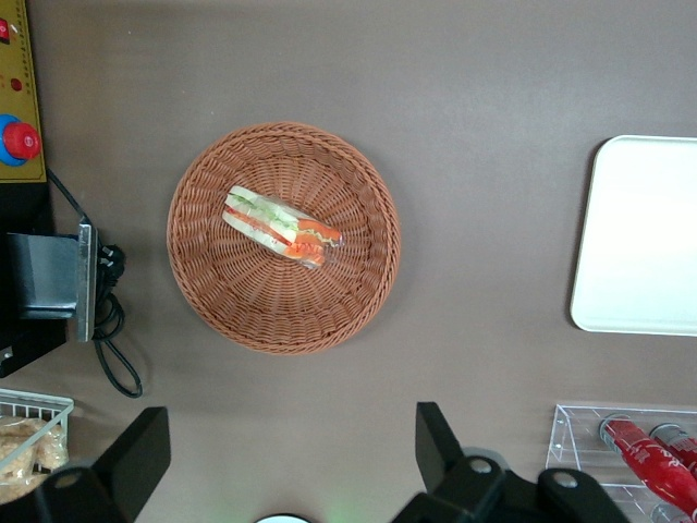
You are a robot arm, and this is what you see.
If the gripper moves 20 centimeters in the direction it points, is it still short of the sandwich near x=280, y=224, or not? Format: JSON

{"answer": true}

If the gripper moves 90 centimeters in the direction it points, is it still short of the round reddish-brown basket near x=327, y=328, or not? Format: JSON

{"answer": false}

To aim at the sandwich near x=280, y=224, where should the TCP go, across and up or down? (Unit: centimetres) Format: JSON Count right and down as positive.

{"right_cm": -6.8, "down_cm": -4.6}

